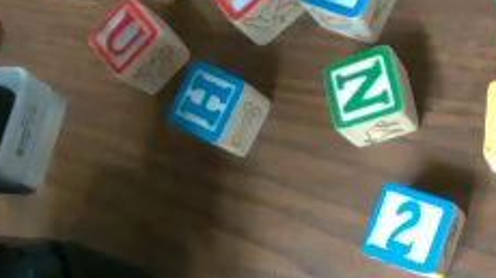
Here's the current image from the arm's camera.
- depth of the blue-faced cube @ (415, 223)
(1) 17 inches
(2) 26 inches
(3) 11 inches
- 3
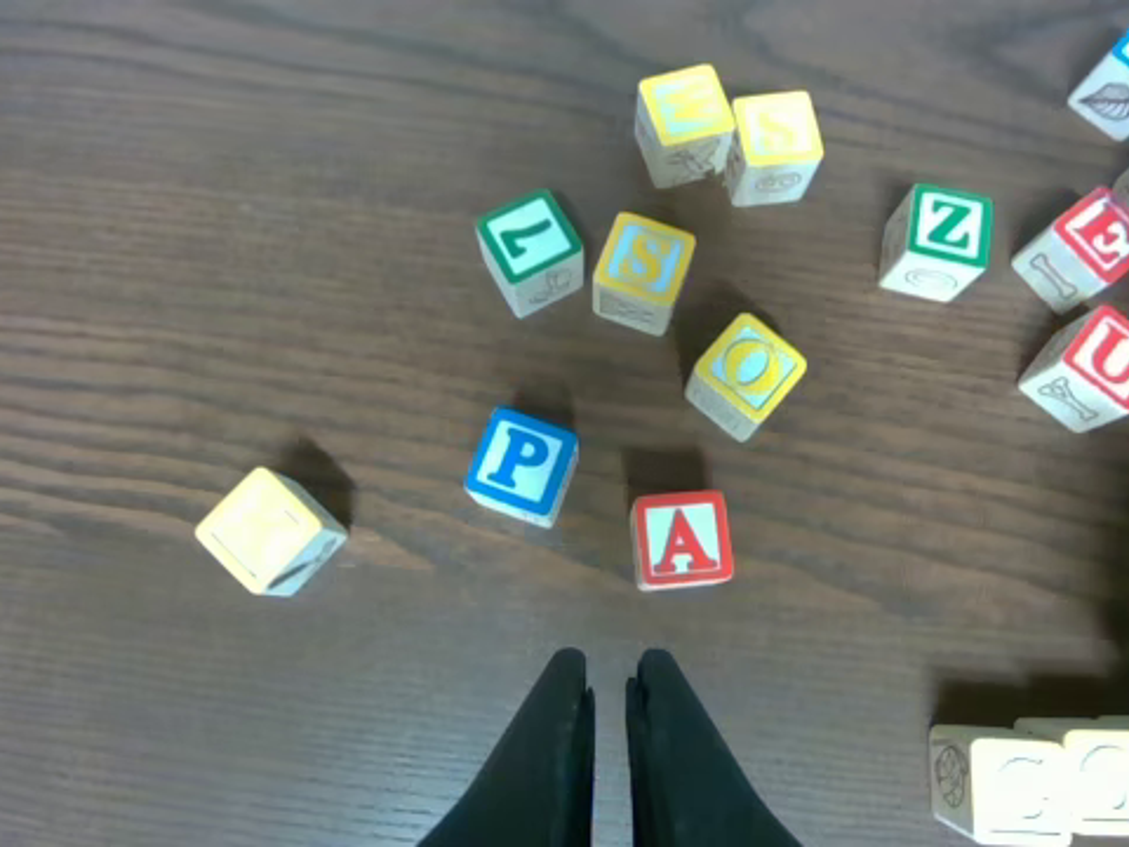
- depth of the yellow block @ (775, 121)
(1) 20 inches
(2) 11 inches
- 2
